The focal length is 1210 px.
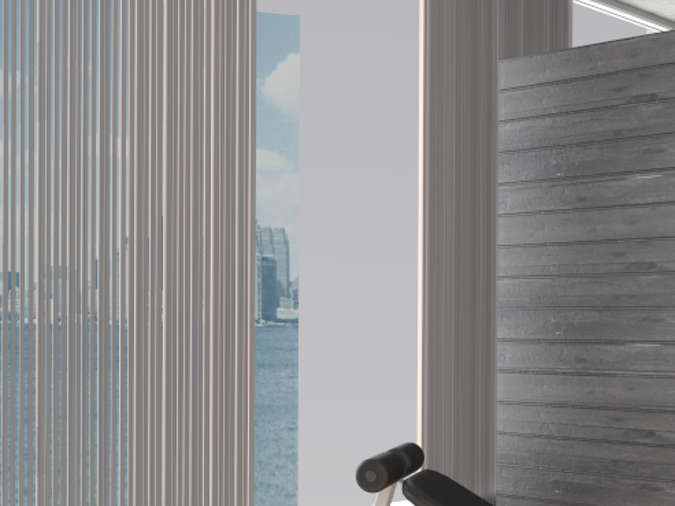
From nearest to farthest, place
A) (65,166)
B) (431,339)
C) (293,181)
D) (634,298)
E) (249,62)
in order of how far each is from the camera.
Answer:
(65,166) → (634,298) → (249,62) → (431,339) → (293,181)

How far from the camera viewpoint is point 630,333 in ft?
14.5

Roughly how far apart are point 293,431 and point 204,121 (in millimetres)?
30204

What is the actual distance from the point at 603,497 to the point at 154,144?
6.84 feet

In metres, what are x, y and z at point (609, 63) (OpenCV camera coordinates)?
(1.03, -0.71, 4.55)

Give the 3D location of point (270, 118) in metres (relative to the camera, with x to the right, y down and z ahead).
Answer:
(-1.83, -3.74, 34.63)

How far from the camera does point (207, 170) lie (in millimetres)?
4489

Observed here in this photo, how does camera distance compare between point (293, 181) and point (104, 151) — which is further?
point (293, 181)

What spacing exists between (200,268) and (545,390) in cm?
141

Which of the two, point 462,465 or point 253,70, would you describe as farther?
point 462,465

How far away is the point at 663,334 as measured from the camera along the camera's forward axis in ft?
14.2

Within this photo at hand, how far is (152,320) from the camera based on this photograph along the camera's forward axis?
4.29 meters

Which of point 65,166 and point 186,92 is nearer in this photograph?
point 65,166

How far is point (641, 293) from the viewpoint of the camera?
4392 mm

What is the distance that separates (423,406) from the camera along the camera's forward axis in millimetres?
5233

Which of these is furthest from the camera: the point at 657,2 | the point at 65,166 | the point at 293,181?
the point at 293,181

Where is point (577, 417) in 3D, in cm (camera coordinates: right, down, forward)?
(92, 63, 457)

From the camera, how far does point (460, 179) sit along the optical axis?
546 centimetres

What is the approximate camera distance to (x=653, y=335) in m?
4.34

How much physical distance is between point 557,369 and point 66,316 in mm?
1846

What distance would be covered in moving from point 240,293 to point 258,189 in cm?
2996

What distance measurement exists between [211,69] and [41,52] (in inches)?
28.5

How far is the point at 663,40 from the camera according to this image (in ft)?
14.4
